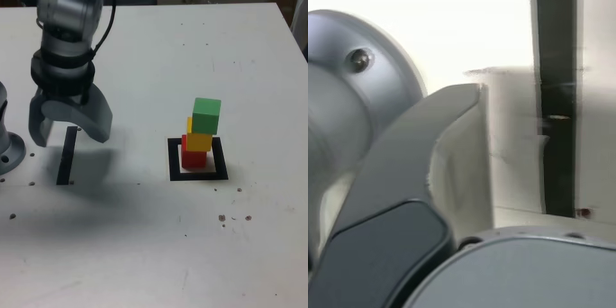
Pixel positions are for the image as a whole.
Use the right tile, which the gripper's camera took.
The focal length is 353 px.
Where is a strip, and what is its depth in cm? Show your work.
Position in the image: (556, 76)
Opposite edges: (535, 78), (576, 78)
Size in the image = 576 - 535 = 41 px
Real size ≈ 2.0 cm
Depth = focal length × real size / size in the image = 353 × 2.0 / 41 = 17.2 cm
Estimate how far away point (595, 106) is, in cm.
17.2
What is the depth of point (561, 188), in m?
0.203
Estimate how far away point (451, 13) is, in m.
0.170
